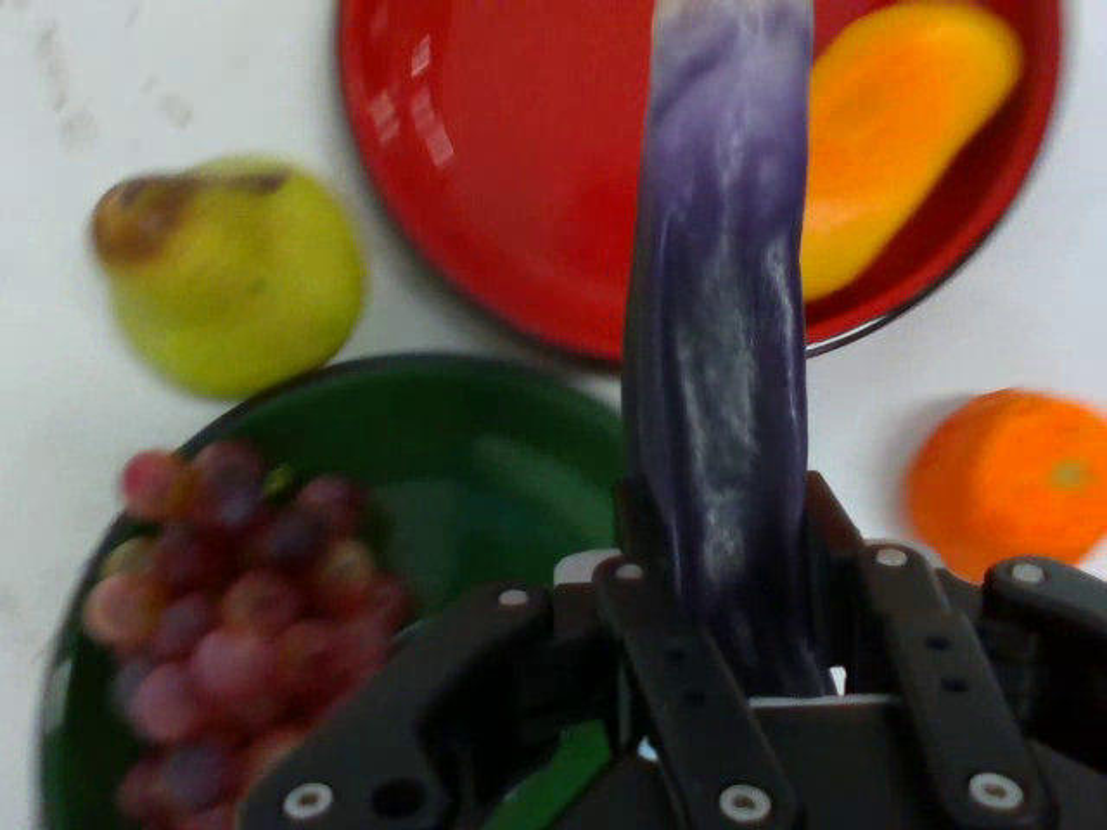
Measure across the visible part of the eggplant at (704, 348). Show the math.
True size ~ 3.0 cm
Edge pixels: (625, 350), (803, 346)
Apparent size = sqrt((803 - 625)**2 + (350 - 346)**2) = 178 px
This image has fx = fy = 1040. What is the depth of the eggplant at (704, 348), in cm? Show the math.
Depth = focal length * true size / apparent size = 1040 * 3.0 / 178 = 17.5 cm
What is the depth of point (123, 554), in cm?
32.7
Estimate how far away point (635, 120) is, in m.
0.372
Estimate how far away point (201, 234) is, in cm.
29.8
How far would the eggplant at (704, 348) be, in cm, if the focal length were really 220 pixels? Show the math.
Depth = focal length * true size / apparent size = 220 * 3.0 / 178 = 3.7 cm
